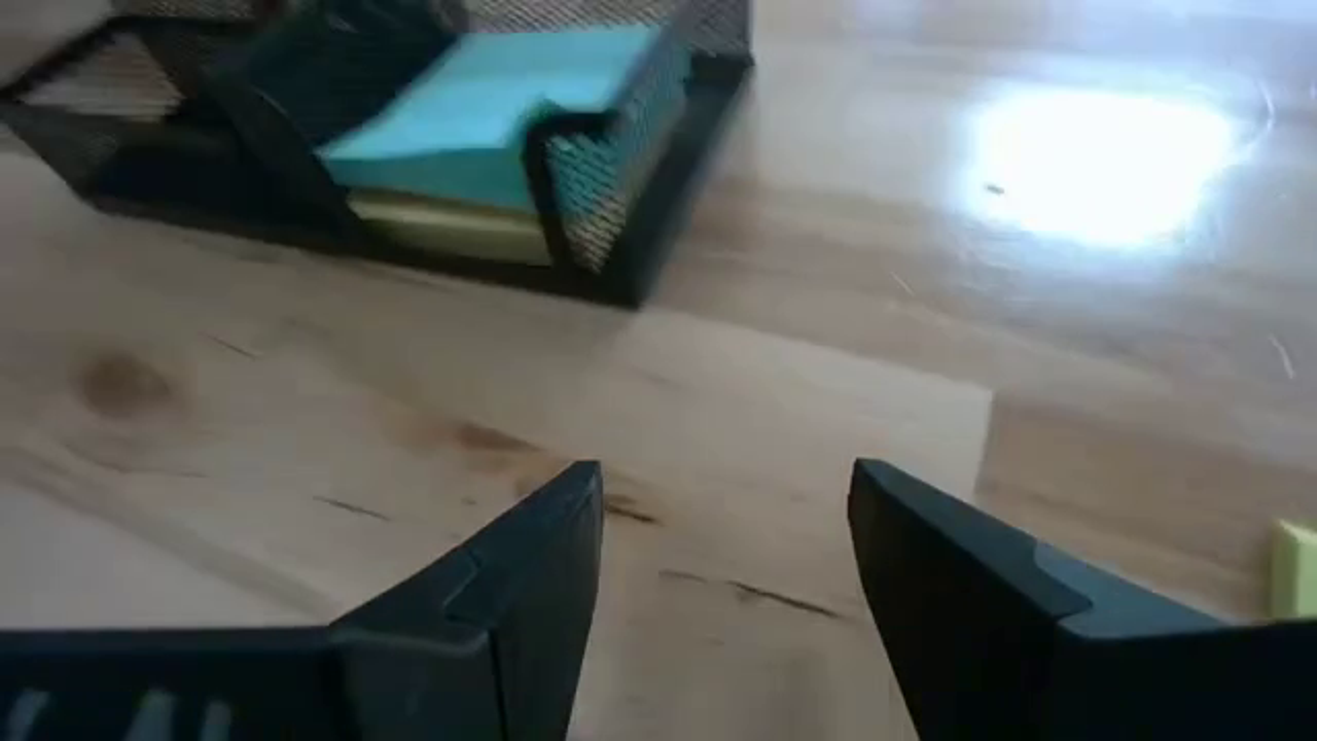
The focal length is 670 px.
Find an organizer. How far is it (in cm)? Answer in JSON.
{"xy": [239, 114], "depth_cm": 16.4}
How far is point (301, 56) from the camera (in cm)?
17.2
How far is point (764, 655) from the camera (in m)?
0.113
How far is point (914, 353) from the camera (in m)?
0.146
